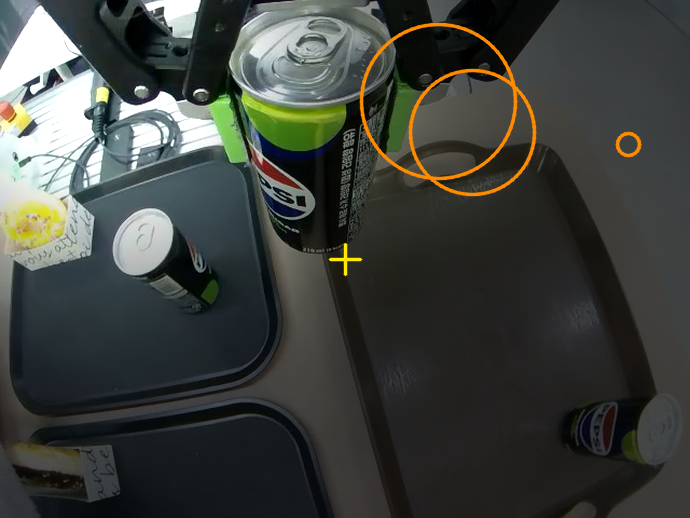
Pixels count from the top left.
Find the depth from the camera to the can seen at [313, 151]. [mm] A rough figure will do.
120 mm
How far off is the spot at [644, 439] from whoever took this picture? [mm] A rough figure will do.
190 mm
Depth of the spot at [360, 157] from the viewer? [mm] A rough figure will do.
134 mm
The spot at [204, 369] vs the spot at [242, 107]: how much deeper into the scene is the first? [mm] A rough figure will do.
227 mm
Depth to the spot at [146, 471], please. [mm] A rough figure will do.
295 mm
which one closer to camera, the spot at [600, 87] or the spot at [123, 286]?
The spot at [123, 286]
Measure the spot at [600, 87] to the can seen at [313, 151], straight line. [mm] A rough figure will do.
1691 mm
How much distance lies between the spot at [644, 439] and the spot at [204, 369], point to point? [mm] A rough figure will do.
367 mm
